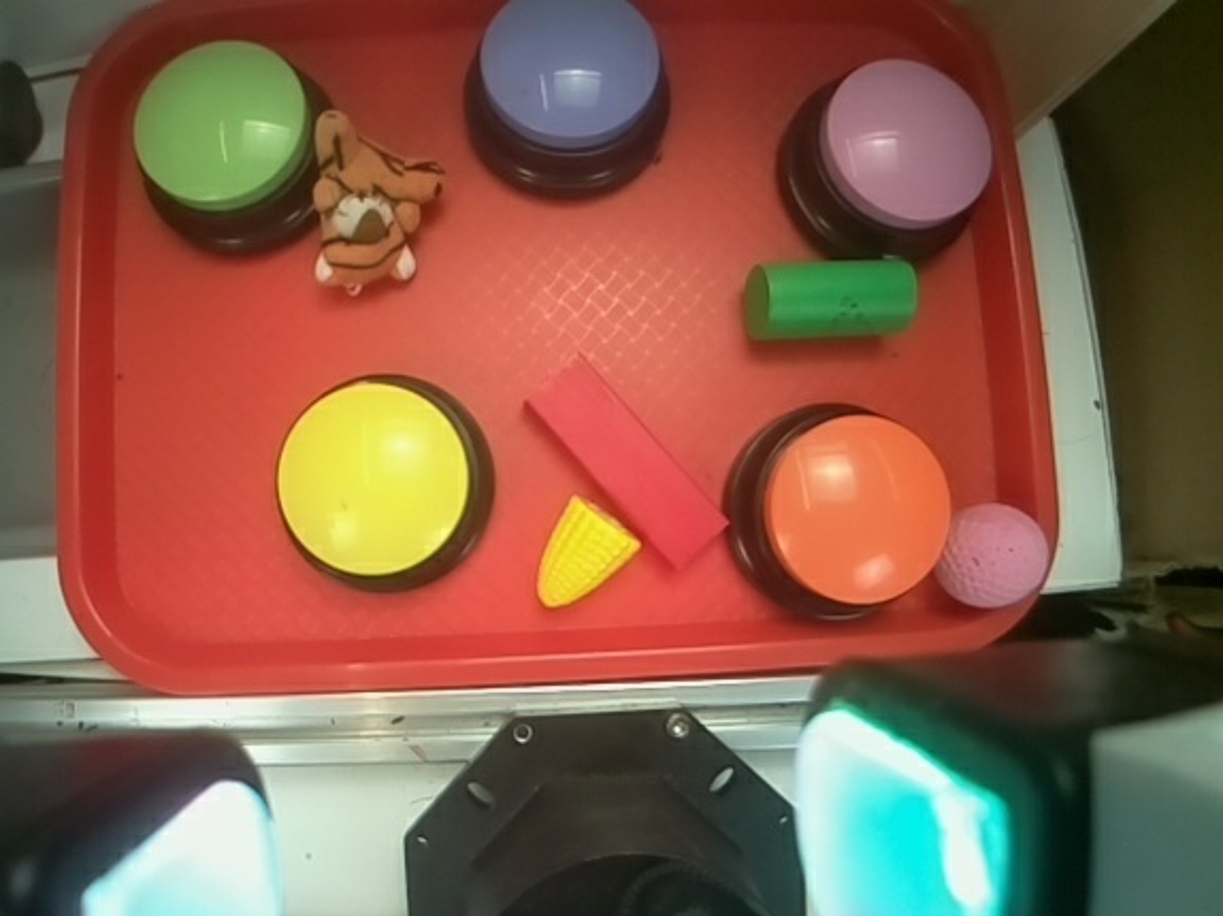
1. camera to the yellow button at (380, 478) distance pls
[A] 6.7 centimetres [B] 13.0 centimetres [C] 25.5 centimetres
[C]
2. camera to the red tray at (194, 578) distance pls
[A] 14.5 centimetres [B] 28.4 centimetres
[B]
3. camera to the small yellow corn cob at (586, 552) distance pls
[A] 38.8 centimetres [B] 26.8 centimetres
[B]
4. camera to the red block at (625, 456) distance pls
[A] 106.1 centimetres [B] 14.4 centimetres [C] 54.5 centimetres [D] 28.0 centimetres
[D]
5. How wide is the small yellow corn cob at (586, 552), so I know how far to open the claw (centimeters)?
2.7 centimetres.
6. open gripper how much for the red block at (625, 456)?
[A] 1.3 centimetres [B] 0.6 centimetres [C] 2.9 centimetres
[C]
